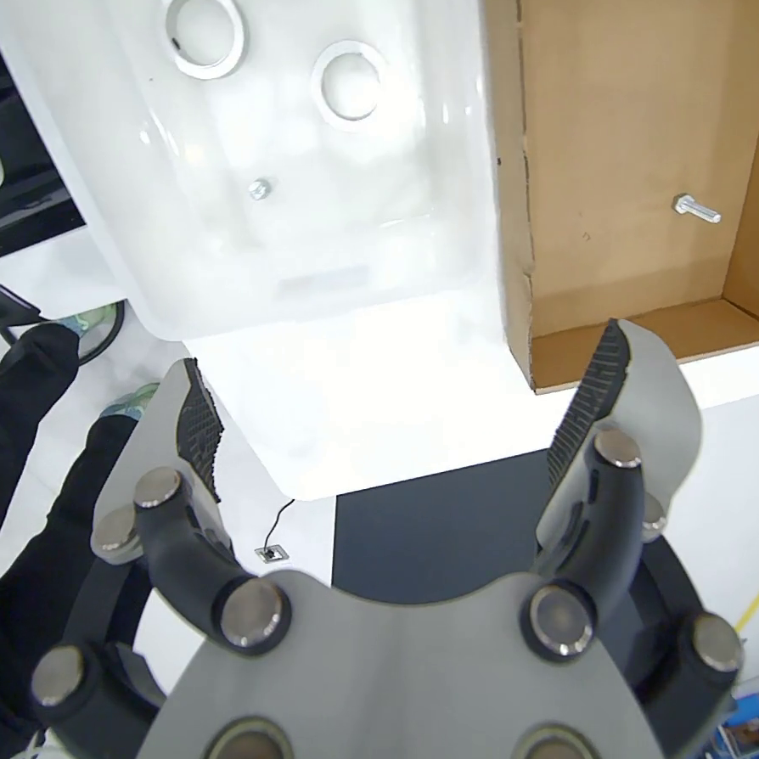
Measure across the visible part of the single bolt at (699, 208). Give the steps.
Real size: about 3.6 cm
Opposite edges: (674, 201), (721, 215)
Size in pixels = sqrt((721 - 674)^2 + (215 - 201)^2) = 49 px
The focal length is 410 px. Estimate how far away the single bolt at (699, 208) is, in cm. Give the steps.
Depth = focal length * real size / size in pixels = 410 * 3.6 / 49 = 30.1 cm
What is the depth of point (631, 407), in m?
0.087
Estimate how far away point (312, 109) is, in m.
0.258
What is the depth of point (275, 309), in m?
0.240
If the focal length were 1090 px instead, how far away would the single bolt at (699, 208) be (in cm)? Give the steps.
Depth = focal length * real size / size in pixels = 1090 * 3.6 / 49 = 80.1 cm
